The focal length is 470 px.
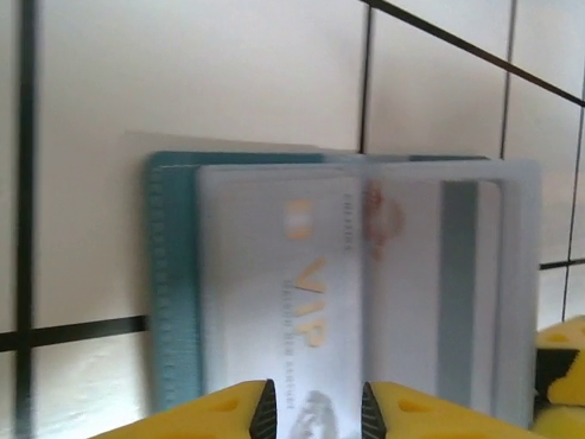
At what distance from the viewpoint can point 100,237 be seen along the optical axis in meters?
0.108

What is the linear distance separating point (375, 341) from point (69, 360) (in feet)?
0.312

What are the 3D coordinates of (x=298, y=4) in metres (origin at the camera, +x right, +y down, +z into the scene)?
(0.002, -0.063, 0.139)

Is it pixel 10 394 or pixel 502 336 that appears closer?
pixel 10 394

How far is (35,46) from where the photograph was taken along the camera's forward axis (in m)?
0.097

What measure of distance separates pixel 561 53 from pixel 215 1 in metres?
0.222

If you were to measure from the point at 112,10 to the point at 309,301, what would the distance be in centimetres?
9.0

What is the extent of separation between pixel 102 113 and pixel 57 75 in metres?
0.011

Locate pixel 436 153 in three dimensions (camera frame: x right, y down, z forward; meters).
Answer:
(0.058, -0.027, 0.188)

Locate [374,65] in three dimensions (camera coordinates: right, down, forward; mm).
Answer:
(28, -53, 161)

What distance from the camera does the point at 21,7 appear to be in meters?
0.095

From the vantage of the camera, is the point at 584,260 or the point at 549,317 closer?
the point at 549,317

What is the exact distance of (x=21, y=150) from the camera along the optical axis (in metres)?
0.097

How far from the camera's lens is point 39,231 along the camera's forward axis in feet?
0.328

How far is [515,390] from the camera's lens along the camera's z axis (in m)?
0.117

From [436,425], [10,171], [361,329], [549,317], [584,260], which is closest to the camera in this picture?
[436,425]

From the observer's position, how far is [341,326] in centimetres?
14.9

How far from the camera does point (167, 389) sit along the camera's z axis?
0.375 feet

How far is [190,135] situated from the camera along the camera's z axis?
0.394 ft

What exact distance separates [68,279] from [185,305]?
0.087ft

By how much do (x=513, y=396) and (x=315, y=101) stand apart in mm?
100

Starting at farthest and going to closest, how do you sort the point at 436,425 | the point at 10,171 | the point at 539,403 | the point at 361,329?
the point at 361,329
the point at 539,403
the point at 10,171
the point at 436,425

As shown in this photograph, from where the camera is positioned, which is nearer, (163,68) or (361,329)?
(163,68)
